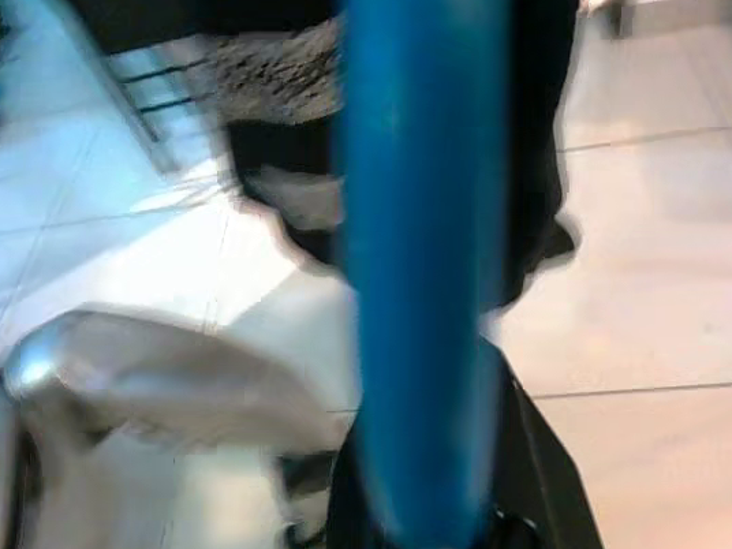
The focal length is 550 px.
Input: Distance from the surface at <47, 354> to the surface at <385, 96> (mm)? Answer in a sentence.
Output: The Euclidean distance from the surface at <385, 96> to the surface at <47, 354> measures 420 mm.
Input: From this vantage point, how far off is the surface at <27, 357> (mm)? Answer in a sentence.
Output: The distance between the lens and the surface at <27, 357> is 400 mm.
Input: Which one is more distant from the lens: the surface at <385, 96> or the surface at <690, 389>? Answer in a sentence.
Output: Between the surface at <385, 96> and the surface at <690, 389>, the more distant from the lens is the surface at <690, 389>.
